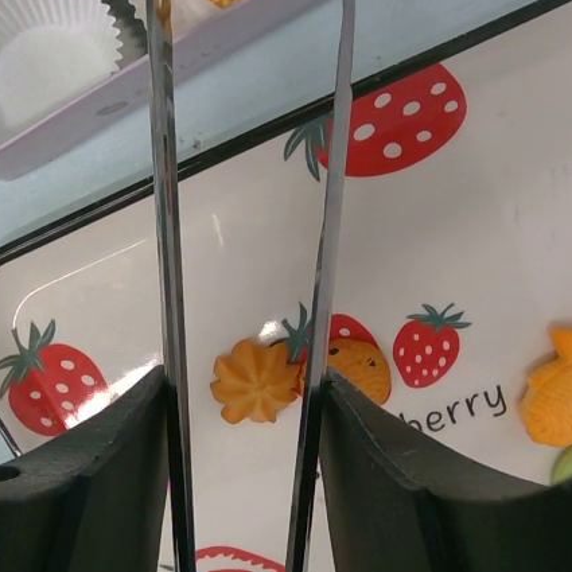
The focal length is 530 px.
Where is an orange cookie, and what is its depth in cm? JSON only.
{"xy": [256, 382], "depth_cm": 24.9}
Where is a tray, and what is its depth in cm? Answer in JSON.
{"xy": [521, 198], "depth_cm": 23.7}
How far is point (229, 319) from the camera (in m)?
0.251
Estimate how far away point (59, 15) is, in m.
0.209
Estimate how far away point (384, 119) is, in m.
0.227
